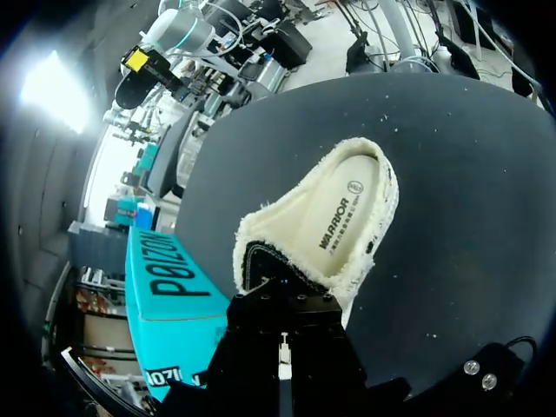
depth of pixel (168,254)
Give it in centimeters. 35.1 cm
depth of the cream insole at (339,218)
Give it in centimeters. 12.9 cm
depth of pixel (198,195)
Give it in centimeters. 44.8 cm
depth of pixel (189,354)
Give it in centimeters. 18.8 cm
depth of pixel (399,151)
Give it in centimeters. 16.1 cm
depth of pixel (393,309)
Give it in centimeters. 13.2 cm
